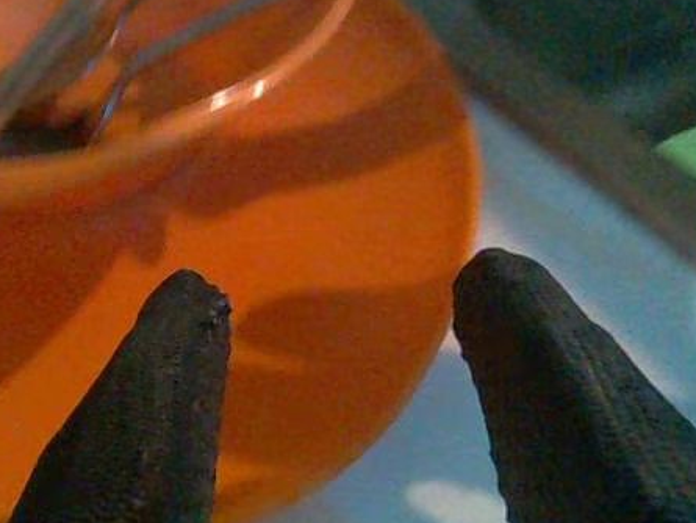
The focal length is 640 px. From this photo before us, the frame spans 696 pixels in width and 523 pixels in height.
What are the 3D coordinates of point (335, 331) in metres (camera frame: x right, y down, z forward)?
(-0.003, 0.017, 0.155)

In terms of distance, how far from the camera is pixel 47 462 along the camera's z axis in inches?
2.44

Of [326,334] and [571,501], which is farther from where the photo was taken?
[326,334]

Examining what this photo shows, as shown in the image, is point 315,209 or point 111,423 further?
point 315,209

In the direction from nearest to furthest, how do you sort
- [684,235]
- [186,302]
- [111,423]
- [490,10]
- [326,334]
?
[111,423], [186,302], [326,334], [684,235], [490,10]

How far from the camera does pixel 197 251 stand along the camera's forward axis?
17.6 cm

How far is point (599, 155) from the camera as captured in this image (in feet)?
0.697

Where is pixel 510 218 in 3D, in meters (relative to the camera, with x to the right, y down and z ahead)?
(0.048, -0.012, 0.192)

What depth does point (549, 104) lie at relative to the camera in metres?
0.227

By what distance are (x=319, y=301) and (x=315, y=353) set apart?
17mm

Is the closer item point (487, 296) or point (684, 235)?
point (487, 296)

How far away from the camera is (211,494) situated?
7.5 cm

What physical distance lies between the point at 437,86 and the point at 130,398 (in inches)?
6.54

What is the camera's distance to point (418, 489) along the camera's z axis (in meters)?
0.137

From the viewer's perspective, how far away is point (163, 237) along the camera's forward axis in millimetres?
178

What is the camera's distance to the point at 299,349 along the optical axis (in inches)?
5.98

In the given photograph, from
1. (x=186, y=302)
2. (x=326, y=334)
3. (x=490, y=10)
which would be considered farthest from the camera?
(x=490, y=10)

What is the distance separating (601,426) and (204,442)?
4.3 cm

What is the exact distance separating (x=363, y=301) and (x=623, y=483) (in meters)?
0.102

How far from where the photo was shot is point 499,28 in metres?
0.261

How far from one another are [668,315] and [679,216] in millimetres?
38

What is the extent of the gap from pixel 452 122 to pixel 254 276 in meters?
0.080

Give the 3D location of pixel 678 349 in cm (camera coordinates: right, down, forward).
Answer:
(8.4, 2.3, 16.9)
